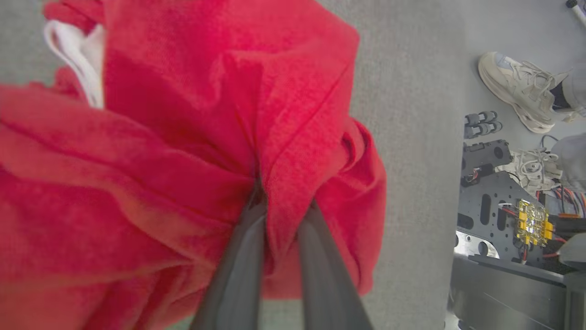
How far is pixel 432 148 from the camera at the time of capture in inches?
6.96

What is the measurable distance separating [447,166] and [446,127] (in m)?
0.033

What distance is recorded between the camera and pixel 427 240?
6.41 inches

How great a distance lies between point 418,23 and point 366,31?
0.203ft

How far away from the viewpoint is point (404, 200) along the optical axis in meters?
0.160

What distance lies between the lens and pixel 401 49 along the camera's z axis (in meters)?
0.185

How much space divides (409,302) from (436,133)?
0.129 m

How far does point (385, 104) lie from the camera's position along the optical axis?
16.9 centimetres

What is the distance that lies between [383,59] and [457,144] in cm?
9.6

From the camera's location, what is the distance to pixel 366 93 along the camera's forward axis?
16.5cm

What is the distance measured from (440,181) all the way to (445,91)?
8.0 cm

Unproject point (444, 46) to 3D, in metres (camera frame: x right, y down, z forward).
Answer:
(0.142, -0.104, 0.203)

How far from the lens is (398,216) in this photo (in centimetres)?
15.6

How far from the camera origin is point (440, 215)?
0.558 ft

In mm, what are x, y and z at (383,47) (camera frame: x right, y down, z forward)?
(74, -89, 179)

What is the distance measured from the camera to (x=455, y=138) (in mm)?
188

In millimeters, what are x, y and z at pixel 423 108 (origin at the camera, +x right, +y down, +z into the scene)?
(107, -40, 181)

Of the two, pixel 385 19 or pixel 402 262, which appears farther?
pixel 385 19

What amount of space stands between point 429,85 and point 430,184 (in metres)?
0.084

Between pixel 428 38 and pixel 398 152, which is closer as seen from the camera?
pixel 398 152
